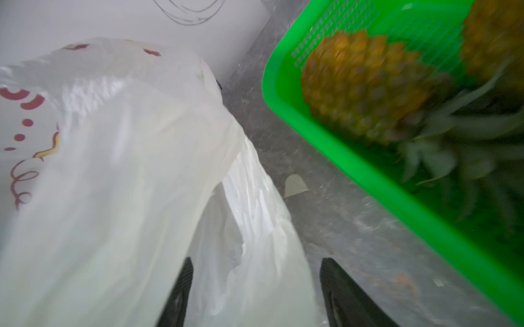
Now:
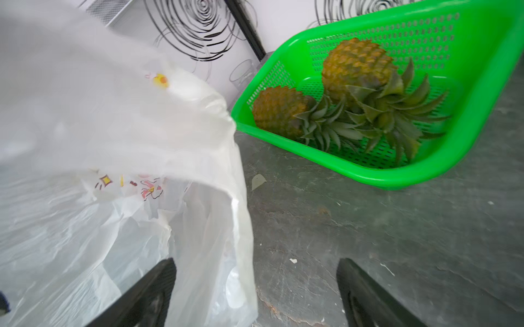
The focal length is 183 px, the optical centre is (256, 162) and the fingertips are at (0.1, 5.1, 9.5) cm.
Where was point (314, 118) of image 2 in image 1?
[458, 140]
